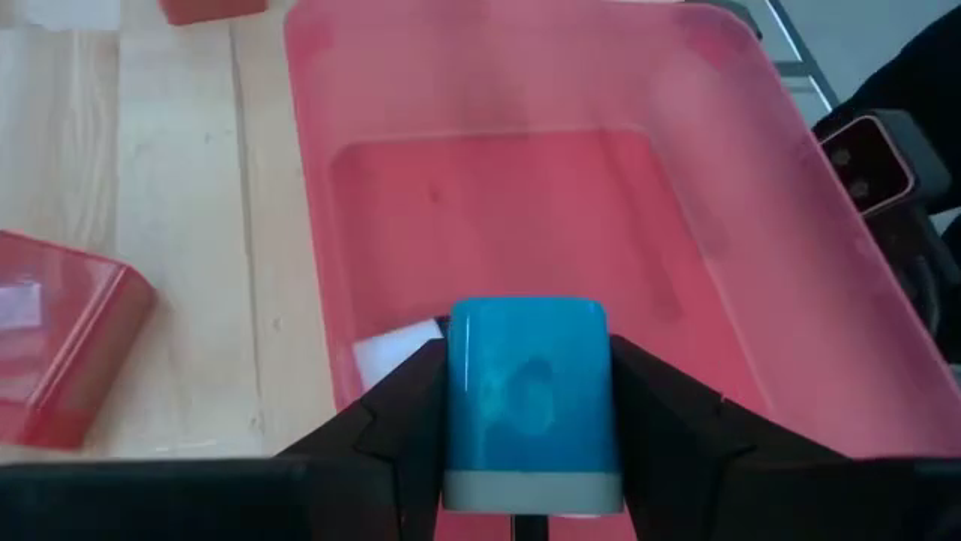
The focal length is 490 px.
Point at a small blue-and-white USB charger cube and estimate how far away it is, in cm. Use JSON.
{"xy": [532, 445], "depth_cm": 8.2}
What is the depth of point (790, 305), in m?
0.201
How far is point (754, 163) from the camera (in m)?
0.206
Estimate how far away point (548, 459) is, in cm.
8.1
